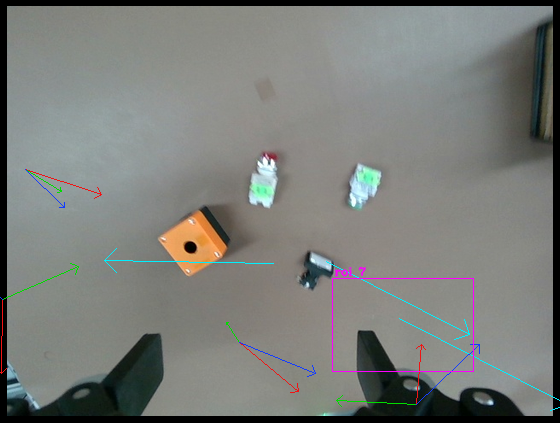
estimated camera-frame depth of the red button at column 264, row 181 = 51 cm
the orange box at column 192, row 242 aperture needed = 9 cm
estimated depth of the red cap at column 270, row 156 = 51 cm
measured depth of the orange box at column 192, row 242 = 52 cm
